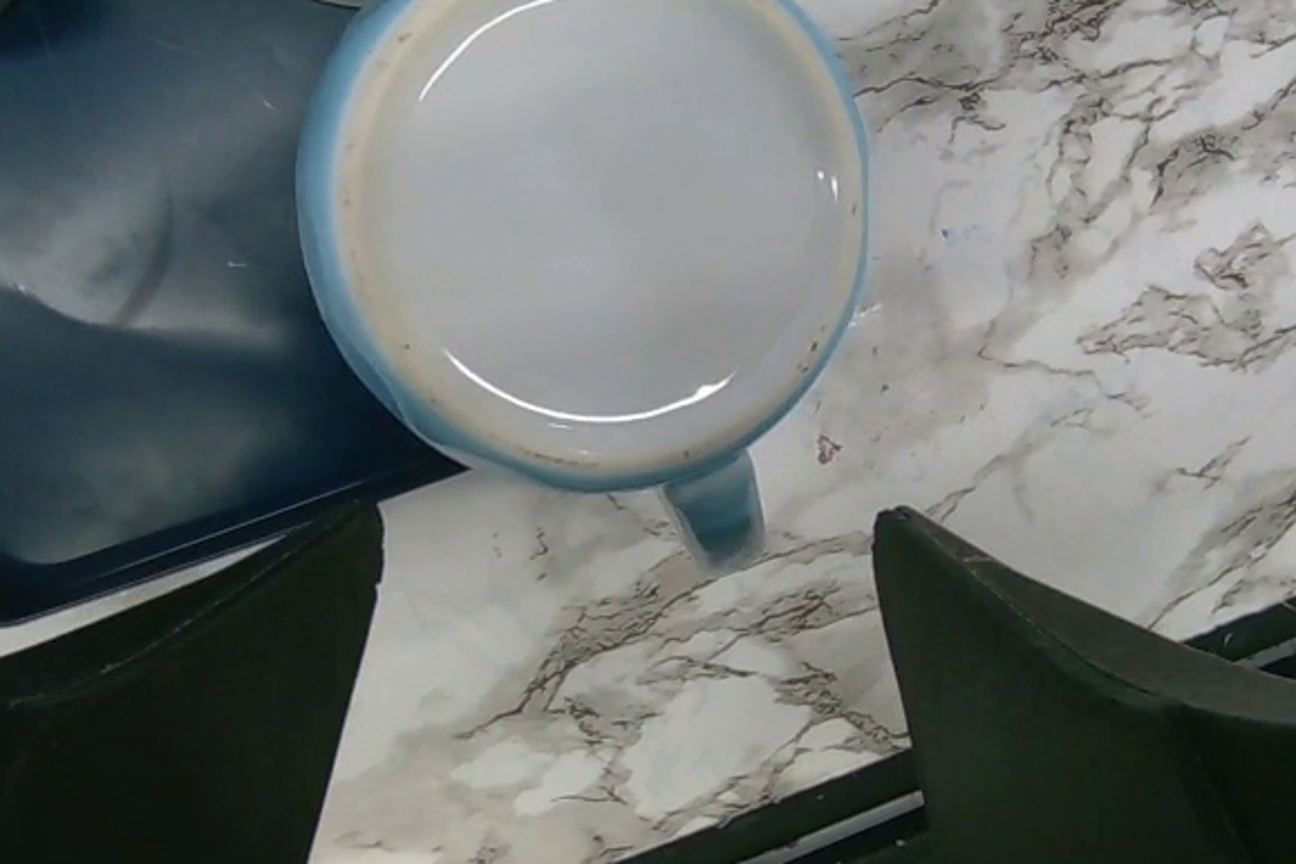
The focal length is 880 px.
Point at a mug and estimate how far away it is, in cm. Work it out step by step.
Position in the image: (583, 164)
Endpoints: (314, 95), (853, 307)
Size in the image = sqrt((853 - 314)**2 + (307 - 95)**2) = 579 px
Actual size ~ 7.8 cm
Depth = focal length * actual size / size in the image = 880 * 7.8 / 579 = 11.9 cm
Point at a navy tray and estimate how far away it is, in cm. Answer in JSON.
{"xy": [151, 404], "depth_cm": 19.3}
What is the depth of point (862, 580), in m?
0.254
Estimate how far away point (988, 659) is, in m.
0.099
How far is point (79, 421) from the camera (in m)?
0.191
